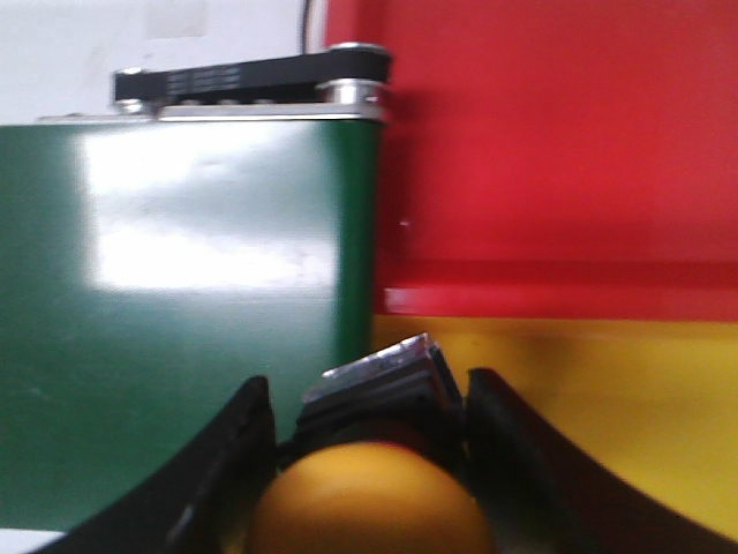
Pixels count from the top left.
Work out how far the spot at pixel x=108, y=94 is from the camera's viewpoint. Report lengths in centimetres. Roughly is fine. 28 centimetres, roughly.
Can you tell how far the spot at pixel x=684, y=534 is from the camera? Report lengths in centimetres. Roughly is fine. The spot at pixel x=684, y=534 sits about 6 centimetres away.
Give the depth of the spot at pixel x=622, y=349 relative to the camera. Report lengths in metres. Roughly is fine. Roughly 0.25 metres from the viewpoint.
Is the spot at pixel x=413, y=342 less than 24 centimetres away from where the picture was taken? yes
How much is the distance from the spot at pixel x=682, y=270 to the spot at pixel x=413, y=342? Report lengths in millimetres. My estimate is 171 millimetres.
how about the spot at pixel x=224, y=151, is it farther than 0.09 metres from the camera yes
